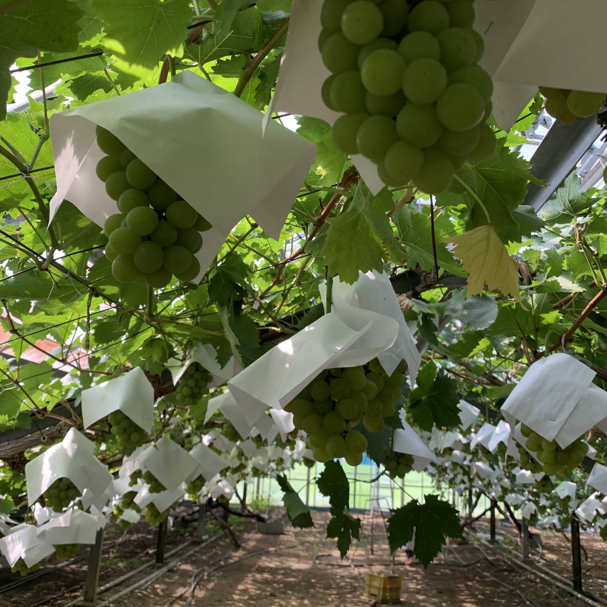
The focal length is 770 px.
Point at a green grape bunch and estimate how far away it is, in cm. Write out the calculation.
Pixel: (146, 220)
Edge pixels: (99, 126), (180, 279)
Size in the image = √((180 − 99)² + (279 − 126)²) = 173 px
Real size ≈ 17.5 cm
Distance = focal length × real size ÷ size in the image = 770 × 17.5 ÷ 173 = 77.9 cm
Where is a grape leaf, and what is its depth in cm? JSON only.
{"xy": [142, 18], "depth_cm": 94.4}
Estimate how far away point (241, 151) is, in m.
0.74
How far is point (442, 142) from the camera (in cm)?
60.5
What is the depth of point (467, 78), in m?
0.59
